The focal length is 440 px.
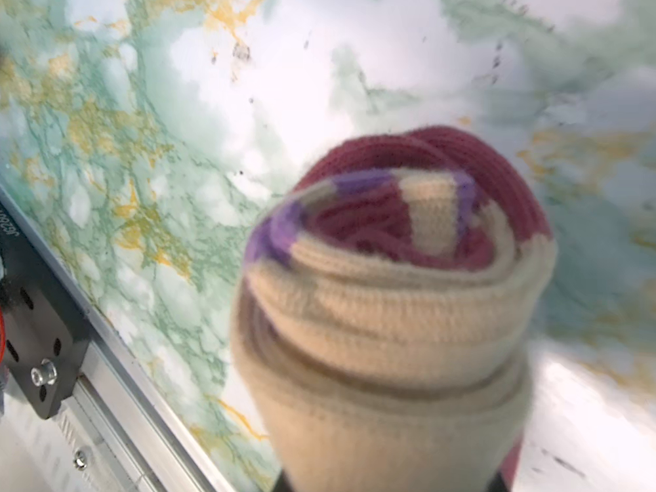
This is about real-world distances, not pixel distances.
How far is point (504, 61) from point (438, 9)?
26 mm

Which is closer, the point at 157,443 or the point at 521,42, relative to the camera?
the point at 521,42

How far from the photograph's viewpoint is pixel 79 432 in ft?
0.93

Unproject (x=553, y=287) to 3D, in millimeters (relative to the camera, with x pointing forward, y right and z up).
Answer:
(123, 66, -11)

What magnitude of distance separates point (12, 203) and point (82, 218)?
74mm

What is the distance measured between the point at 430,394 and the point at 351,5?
0.12 metres

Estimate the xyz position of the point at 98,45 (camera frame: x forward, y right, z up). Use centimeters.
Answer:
(22.0, -11.2, 9.4)

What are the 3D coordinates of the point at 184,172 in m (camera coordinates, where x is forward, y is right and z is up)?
(0.202, -0.062, 0.032)

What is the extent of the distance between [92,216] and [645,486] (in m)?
0.26

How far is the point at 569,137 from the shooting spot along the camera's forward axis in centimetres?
11.2

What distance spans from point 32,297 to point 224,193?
15.6 centimetres

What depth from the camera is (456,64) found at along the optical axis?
12.5 cm

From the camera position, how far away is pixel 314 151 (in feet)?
0.53

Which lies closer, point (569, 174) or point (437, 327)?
point (437, 327)

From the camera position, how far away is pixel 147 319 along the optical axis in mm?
236

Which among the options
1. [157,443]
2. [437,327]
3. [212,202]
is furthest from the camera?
[157,443]

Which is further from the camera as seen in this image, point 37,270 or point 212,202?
point 37,270

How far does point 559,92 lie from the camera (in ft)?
0.36

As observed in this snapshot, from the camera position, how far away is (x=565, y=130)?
4.42 inches

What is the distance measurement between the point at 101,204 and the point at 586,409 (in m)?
0.23

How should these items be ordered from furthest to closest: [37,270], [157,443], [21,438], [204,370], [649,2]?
[21,438] > [37,270] > [157,443] > [204,370] > [649,2]

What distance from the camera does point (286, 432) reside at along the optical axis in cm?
6.8

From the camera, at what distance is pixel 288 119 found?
0.538ft
